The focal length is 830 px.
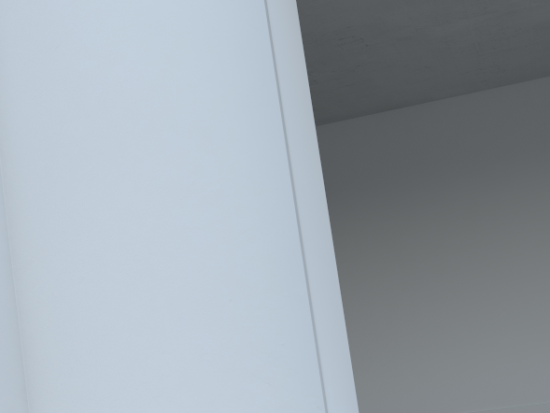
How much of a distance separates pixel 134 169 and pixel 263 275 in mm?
588

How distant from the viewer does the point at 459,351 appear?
25.5 feet

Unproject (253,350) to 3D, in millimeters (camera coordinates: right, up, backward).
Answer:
(-69, -466, -2668)

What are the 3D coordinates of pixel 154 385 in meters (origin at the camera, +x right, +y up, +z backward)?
(-0.40, -0.60, -2.77)

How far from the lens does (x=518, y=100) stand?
7832 millimetres

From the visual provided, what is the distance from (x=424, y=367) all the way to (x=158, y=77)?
5692mm

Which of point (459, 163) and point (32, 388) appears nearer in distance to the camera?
point (32, 388)

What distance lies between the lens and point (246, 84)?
2.76 m

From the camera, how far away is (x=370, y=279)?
26.7ft

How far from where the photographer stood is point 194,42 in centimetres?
284

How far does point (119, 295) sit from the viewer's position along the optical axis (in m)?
2.84

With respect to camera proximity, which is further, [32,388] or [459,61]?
[459,61]

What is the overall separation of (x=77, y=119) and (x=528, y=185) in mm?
5685

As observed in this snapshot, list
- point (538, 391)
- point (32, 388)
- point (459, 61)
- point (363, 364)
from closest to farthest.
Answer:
point (32, 388) < point (459, 61) < point (538, 391) < point (363, 364)

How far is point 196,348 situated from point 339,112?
5563 mm

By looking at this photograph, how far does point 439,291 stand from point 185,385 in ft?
18.1

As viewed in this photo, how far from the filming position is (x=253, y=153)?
2732mm

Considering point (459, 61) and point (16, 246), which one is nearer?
point (16, 246)

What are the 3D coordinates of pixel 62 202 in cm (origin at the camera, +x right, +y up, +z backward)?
(-74, 1, -294)

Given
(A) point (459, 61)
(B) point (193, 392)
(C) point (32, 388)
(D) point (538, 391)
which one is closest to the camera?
(B) point (193, 392)

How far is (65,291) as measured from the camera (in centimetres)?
291

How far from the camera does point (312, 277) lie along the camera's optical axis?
2.32 m

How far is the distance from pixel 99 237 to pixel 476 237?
557 cm
